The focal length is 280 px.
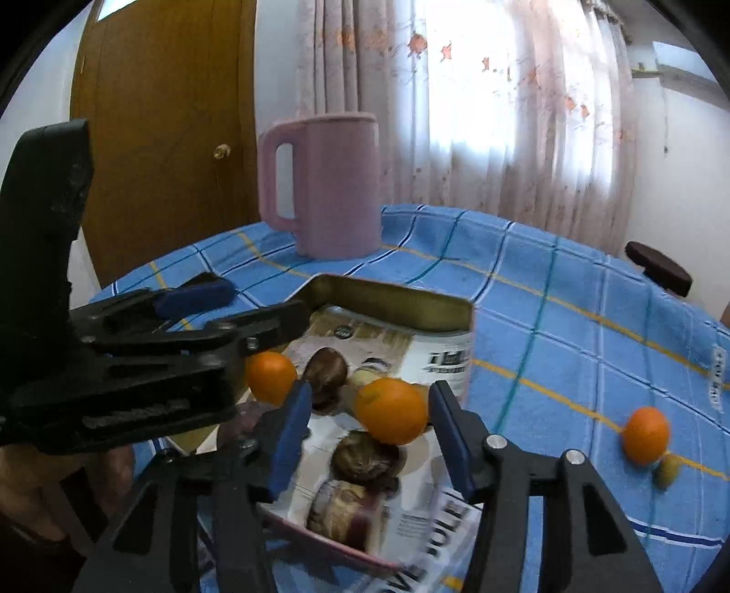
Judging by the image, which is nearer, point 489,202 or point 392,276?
point 392,276

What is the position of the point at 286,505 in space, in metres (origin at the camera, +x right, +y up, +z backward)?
(-0.046, -0.107, -0.126)

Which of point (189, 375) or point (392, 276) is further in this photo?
point (392, 276)

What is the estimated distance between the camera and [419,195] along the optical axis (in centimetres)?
100.9

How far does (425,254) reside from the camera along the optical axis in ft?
1.33

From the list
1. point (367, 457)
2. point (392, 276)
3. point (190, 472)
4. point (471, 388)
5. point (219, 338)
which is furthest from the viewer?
point (392, 276)

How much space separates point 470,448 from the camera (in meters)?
0.07

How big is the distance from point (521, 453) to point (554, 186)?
1.62m

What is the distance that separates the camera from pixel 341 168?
0.34 metres

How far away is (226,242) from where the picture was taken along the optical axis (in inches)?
16.32

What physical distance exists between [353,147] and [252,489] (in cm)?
38.0

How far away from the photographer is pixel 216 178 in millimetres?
836

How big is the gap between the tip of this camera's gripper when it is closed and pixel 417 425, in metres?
0.03

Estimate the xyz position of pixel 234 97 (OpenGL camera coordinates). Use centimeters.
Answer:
(-48.5, 78.8, -70.2)

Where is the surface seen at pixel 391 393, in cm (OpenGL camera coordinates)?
(1.2, -4.0, -13.7)

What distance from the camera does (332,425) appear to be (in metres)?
0.18

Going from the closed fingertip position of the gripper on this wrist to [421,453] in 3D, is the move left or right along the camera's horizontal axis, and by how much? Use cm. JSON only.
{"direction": "right", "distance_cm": 3.2}

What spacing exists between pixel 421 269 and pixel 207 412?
0.33m

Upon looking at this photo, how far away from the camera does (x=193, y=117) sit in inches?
26.07

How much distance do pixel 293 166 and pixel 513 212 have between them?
3.946ft

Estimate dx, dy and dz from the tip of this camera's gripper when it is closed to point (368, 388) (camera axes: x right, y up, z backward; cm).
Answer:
(-0.1, -0.3, -1.5)

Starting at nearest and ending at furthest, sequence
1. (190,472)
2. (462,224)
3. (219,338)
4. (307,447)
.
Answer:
(190,472), (219,338), (307,447), (462,224)

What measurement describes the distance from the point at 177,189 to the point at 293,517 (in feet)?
3.51

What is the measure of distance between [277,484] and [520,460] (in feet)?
0.23

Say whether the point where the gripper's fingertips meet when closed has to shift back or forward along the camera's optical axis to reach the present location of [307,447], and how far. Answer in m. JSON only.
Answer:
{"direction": "forward", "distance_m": 0.032}

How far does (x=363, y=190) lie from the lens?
0.37 metres
